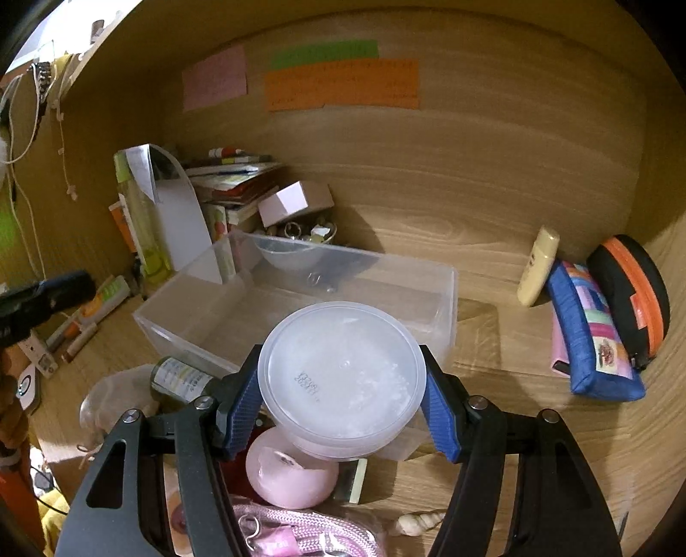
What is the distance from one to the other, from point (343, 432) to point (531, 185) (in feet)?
1.069

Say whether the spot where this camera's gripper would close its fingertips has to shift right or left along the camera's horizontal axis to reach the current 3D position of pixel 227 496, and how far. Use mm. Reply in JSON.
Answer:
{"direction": "left", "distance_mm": 28}

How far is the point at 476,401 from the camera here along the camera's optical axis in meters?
0.072

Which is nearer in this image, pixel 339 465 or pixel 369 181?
pixel 339 465

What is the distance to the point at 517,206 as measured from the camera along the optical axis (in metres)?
0.262

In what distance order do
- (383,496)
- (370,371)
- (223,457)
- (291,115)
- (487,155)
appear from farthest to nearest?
(291,115)
(487,155)
(383,496)
(370,371)
(223,457)

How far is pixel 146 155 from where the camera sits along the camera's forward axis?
0.196 metres

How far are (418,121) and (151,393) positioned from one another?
372 millimetres

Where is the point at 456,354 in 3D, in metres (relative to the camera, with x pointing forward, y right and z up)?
(0.240, 0.116, -0.069)

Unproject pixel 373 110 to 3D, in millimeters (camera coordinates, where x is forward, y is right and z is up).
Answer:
(264, 41, 207)

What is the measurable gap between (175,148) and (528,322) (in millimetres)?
629

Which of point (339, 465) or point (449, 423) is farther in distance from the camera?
point (339, 465)

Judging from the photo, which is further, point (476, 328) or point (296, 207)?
point (296, 207)

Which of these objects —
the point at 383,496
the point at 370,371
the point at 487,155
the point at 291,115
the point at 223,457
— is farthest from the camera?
the point at 291,115

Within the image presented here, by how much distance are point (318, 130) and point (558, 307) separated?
360 mm

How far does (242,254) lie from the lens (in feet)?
1.036

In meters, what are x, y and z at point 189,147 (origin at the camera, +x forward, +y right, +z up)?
(0.377, -0.271, 0.249)

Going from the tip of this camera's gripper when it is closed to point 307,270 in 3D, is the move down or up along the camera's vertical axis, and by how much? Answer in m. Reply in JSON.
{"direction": "up", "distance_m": 0.053}

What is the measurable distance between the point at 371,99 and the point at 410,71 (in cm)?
6.0

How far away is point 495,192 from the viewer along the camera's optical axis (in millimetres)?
266

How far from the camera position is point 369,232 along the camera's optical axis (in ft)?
1.200

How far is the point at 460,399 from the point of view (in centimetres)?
7.6

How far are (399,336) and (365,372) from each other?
2.2 cm

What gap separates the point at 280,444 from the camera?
141mm

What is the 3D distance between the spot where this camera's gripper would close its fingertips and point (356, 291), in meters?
0.162

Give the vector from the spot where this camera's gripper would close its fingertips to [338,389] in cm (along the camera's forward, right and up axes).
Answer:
(-4.1, -0.1, 0.0)

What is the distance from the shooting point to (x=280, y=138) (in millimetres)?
325
